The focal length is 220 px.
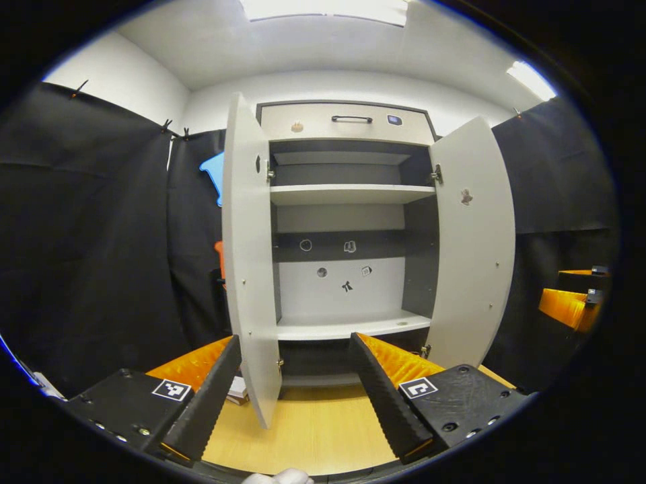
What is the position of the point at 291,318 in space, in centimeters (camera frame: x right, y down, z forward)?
(-11.2, 32.5, 75.4)

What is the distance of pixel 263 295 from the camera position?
397mm

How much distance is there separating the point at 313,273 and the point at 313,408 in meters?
0.55

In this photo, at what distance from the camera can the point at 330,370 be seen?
0.59 meters

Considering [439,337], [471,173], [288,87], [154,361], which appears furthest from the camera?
[288,87]

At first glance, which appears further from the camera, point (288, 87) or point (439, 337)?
point (288, 87)

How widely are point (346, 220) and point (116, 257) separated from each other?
937 millimetres

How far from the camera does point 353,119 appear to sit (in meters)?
0.49

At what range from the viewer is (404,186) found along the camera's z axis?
51.6cm

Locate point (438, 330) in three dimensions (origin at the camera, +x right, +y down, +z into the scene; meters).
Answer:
(0.325, 0.269, 0.486)

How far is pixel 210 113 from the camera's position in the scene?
118.2 cm

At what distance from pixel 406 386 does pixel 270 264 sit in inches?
17.63

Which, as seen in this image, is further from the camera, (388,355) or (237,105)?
(237,105)

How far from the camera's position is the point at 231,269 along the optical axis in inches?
10.13

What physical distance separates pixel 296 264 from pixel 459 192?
591 millimetres

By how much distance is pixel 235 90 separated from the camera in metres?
1.22

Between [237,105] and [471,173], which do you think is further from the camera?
[471,173]

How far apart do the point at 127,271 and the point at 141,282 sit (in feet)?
0.29

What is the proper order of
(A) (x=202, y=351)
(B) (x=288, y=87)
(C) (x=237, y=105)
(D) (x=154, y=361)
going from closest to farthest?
(A) (x=202, y=351) → (C) (x=237, y=105) → (D) (x=154, y=361) → (B) (x=288, y=87)

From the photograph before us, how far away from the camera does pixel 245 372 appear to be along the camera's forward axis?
267 mm

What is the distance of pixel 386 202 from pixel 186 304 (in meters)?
1.02

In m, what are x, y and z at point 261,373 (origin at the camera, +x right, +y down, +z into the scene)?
(-0.109, 0.287, 0.328)

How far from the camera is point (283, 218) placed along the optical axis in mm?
776
